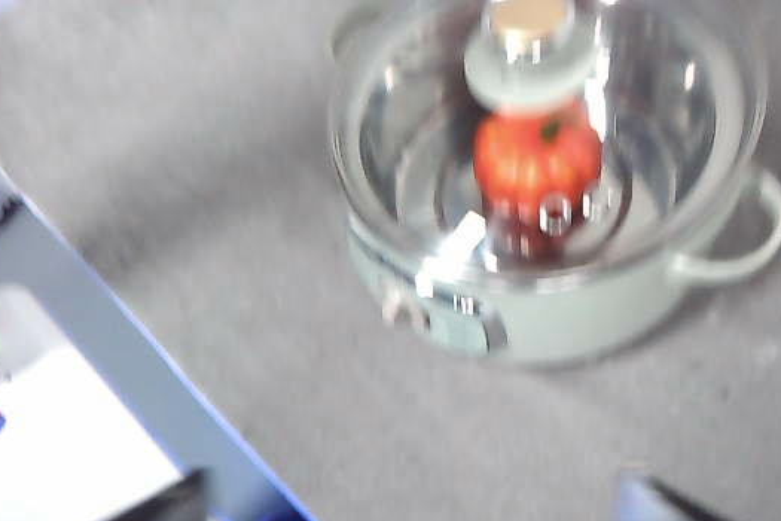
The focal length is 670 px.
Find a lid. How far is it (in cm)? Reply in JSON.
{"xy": [527, 142], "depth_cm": 41.7}
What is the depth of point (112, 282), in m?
0.552
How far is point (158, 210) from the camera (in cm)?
57.1
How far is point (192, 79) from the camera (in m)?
0.620
